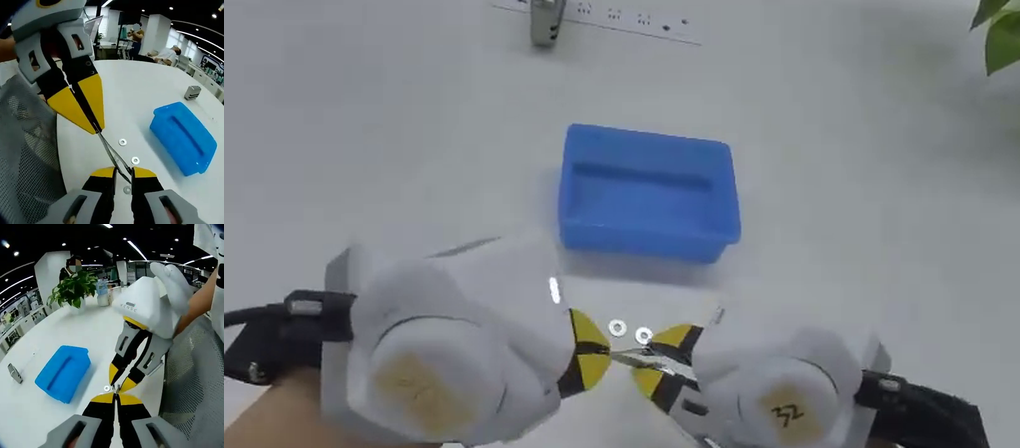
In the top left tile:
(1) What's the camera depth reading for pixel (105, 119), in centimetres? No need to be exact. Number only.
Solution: 24
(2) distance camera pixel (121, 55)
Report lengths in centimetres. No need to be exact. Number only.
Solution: 196
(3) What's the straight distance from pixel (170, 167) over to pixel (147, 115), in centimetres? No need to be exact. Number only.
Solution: 15
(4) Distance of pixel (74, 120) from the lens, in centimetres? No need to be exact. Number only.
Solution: 7
